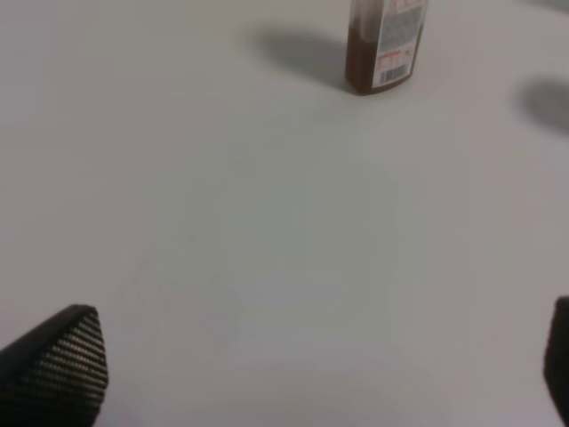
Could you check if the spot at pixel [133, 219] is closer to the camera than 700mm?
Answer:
Yes.
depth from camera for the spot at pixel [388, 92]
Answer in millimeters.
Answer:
502mm.
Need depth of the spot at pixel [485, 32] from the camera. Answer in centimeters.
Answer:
55.2cm.
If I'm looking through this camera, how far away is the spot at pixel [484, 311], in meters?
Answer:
0.349m.
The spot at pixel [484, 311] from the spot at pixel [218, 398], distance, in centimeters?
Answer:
17.6cm.
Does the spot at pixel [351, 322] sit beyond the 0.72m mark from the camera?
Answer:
No.
